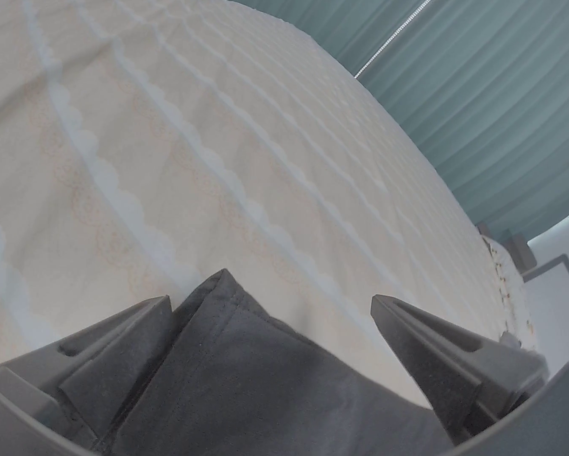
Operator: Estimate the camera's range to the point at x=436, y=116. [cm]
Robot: 106.8 cm, roughly.
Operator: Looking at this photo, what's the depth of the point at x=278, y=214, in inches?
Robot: 7.3 in.
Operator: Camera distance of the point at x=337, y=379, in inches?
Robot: It's roughly 5.4 in from the lens.
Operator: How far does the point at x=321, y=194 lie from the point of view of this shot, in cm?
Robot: About 23.7 cm from the camera.
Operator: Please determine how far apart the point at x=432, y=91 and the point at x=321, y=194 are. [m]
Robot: They're about 1.348 m apart.
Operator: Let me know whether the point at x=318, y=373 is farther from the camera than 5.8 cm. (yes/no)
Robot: yes
